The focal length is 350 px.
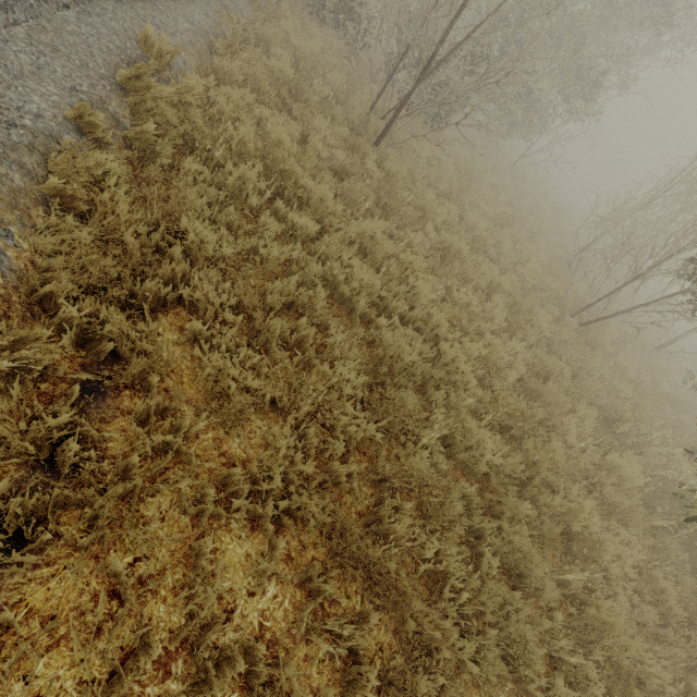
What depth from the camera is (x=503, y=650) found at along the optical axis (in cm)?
327

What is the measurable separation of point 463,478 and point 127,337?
4079 millimetres

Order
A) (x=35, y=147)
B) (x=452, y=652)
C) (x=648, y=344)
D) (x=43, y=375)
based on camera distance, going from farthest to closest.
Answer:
(x=648, y=344)
(x=35, y=147)
(x=452, y=652)
(x=43, y=375)

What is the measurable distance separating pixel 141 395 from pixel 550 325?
8.90 metres

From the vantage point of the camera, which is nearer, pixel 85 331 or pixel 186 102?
pixel 85 331

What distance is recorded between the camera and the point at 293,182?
17.4 feet

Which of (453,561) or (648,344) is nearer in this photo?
(453,561)

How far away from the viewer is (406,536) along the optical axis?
3.09 meters

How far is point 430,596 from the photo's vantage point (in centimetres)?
336

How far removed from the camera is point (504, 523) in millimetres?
3770

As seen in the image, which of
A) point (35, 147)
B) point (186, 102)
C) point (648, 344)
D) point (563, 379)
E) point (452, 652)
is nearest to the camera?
point (452, 652)

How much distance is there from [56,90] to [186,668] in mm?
5047

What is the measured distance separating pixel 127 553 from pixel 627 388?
37.0ft

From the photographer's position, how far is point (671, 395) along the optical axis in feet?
38.3

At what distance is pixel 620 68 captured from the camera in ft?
53.5

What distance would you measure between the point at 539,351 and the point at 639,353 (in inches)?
342

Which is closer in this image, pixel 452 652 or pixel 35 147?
pixel 452 652

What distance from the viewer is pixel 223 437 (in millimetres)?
3070

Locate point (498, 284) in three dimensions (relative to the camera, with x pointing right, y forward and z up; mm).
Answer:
(3436, 7996, 1462)

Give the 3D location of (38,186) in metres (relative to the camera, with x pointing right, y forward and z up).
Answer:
(-2.57, 2.89, 1.34)

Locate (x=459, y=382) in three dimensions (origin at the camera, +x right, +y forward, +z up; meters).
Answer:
(1.64, 5.16, -0.51)

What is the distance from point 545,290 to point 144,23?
10.4 meters

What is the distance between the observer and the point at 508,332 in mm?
6965
